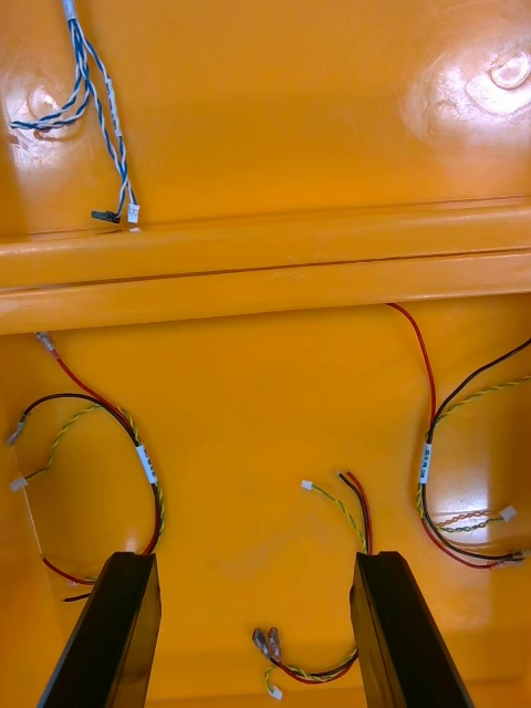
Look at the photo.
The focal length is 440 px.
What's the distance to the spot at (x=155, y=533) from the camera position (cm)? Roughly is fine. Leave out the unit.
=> 25
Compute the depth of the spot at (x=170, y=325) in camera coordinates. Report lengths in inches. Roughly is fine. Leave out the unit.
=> 9
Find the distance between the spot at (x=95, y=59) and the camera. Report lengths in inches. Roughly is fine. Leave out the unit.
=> 7
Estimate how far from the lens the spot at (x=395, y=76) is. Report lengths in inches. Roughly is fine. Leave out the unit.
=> 8
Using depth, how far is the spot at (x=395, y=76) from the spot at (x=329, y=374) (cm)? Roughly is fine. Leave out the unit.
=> 14
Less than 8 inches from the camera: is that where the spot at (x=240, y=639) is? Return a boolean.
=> false
